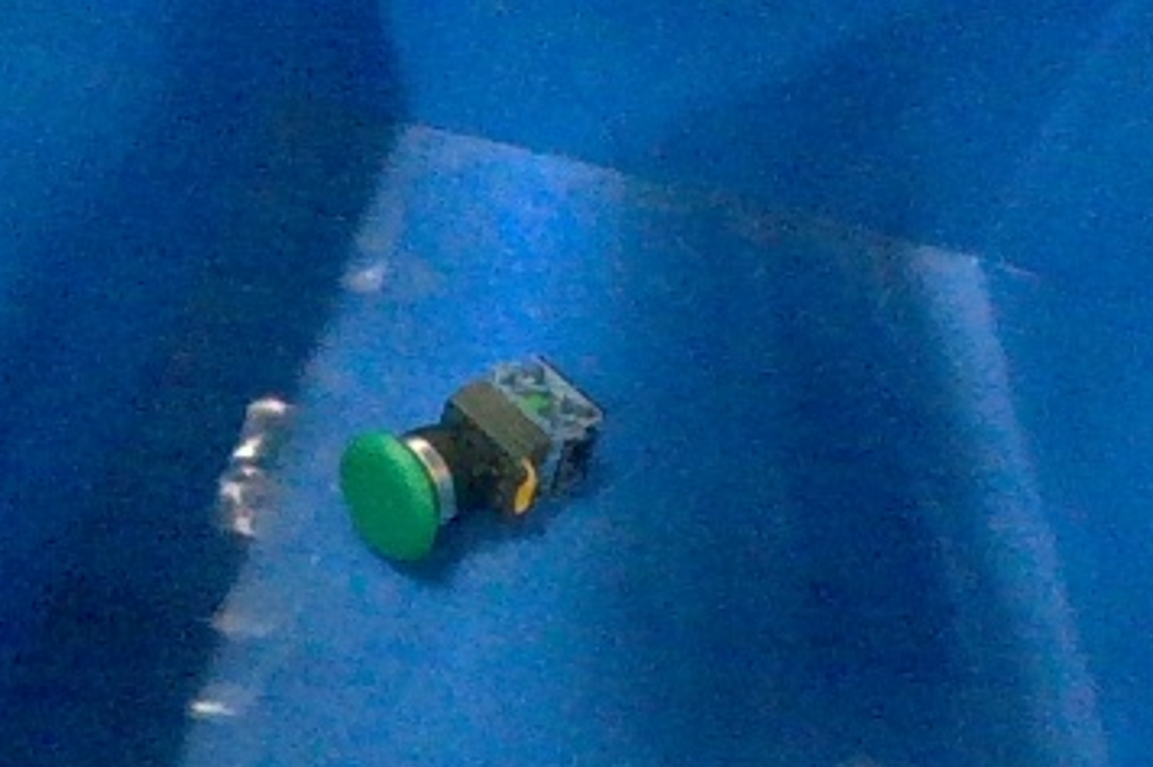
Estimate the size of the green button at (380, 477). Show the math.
Real size ≈ 3.8 cm
Opposite edges: (360, 435), (419, 554)
Apparent size = √((419 − 360)² + (554 − 435)²) = 133 px
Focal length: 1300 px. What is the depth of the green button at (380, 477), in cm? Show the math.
Depth = focal length × real size ÷ apparent size = 1300 × 3.8 ÷ 133 = 37.1 cm
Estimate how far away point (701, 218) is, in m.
0.55
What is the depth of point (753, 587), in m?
0.41
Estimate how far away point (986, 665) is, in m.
0.41
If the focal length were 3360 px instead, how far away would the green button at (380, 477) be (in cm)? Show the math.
Depth = focal length × real size ÷ apparent size = 3360 × 3.8 ÷ 133 = 96.0 cm
